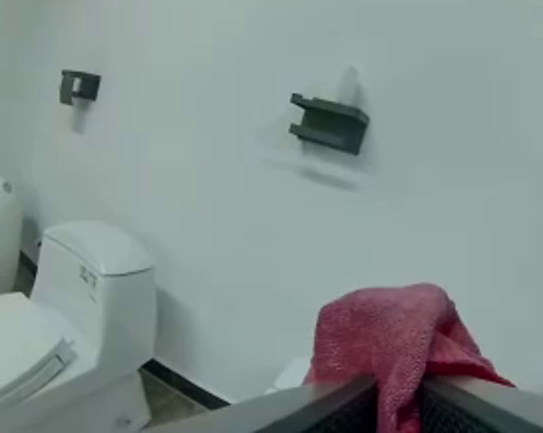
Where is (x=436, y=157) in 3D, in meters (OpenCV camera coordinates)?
(0.361, -0.141, 0.600)

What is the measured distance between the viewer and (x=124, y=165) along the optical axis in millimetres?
1144

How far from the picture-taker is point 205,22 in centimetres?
90.9

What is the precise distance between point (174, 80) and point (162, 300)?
2.412 ft

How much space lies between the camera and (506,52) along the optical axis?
0.488 metres

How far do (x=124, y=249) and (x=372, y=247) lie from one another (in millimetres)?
673

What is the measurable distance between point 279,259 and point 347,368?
28.93 inches

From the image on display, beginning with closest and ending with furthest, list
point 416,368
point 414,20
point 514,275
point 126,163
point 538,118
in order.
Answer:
point 416,368, point 538,118, point 514,275, point 414,20, point 126,163

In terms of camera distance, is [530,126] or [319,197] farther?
[319,197]

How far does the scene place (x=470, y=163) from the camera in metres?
0.560

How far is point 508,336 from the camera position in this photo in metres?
0.538

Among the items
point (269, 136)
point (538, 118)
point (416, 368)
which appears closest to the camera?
point (416, 368)

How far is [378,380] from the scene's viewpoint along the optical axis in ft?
0.315

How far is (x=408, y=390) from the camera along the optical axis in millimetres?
89

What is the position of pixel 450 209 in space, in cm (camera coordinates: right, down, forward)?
(39.7, -2.0, 59.4)

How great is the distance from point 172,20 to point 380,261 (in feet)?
3.384

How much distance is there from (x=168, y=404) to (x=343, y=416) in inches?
51.72

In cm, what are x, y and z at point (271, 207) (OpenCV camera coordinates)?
(0.0, -2.4, 83.5)

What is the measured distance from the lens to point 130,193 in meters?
1.137

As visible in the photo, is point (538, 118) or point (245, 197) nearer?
point (538, 118)

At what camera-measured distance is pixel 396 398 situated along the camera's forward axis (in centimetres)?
8.9

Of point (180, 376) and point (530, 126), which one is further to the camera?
point (180, 376)
